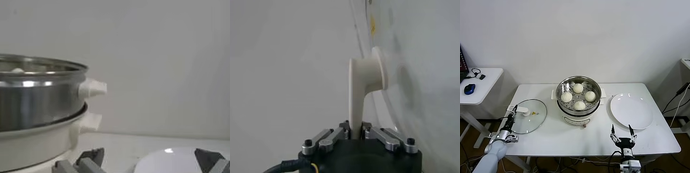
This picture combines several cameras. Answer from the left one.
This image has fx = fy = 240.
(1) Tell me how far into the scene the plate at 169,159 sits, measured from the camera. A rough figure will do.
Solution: 54 centimetres.
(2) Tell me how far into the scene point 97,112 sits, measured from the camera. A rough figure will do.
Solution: 73 centimetres.
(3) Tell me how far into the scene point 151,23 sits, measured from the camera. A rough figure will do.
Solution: 68 centimetres.
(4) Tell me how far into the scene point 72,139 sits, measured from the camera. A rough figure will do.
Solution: 39 centimetres.
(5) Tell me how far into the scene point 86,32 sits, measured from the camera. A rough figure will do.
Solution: 69 centimetres.
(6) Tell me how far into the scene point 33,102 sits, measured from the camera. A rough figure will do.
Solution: 32 centimetres.
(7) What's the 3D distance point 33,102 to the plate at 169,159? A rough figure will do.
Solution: 35 centimetres.
